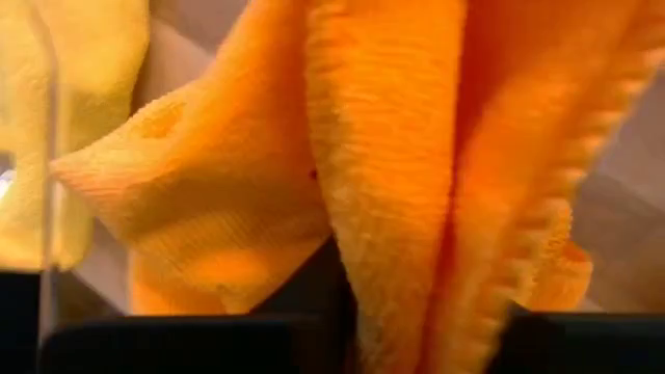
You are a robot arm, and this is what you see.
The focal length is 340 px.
Operator: What is the depth value of the orange towel located at (260, 177)?
Robot: 9.6 cm
Operator: how far away is point (378, 238) from the camera in this shot
Robot: 6.7 cm
Operator: Find the depth of point (78, 171).
Robot: 9.9 cm
Operator: How much greater is the camera distance to point (152, 28) than to point (60, 16)?
Robot: 2.5 cm
